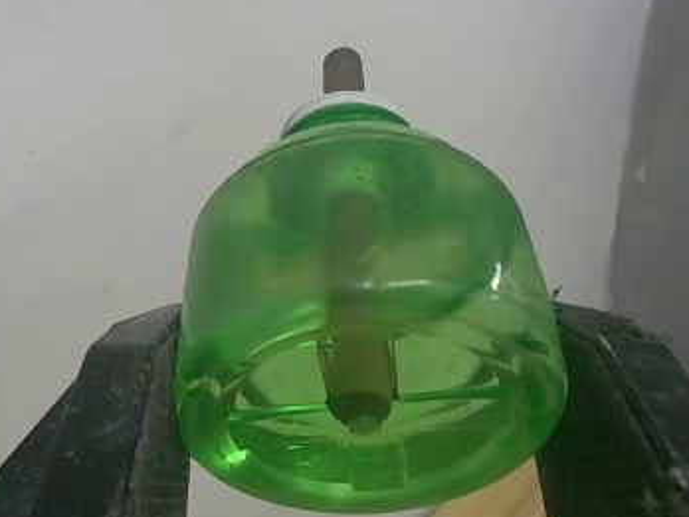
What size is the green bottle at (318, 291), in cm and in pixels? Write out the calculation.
Actual span ≈ 4.6 cm
Edge pixels: (208, 200), (522, 461)
Apparent span = √((522 − 208)² + (461 − 200)²) = 408 px
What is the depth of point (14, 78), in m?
0.198
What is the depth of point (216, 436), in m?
0.082
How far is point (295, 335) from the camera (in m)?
0.076
